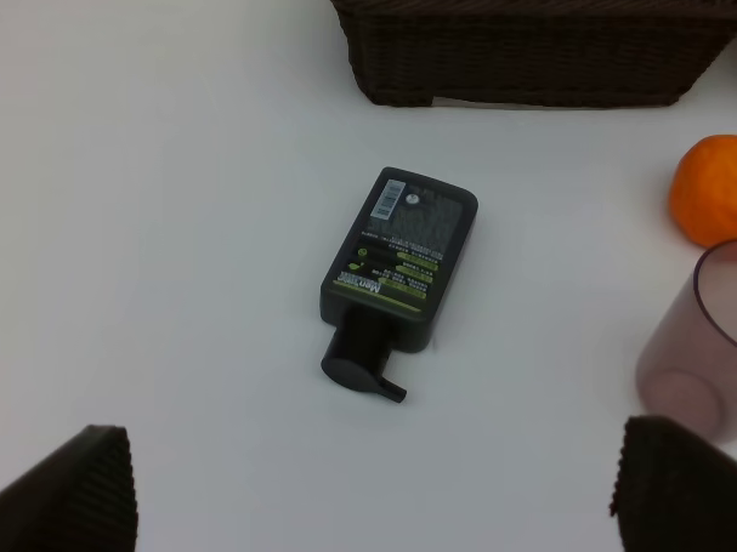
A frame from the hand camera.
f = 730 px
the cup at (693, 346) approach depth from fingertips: 20.2 centimetres
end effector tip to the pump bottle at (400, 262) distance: 29.5 centimetres
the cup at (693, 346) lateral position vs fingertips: right: 15.6 centimetres
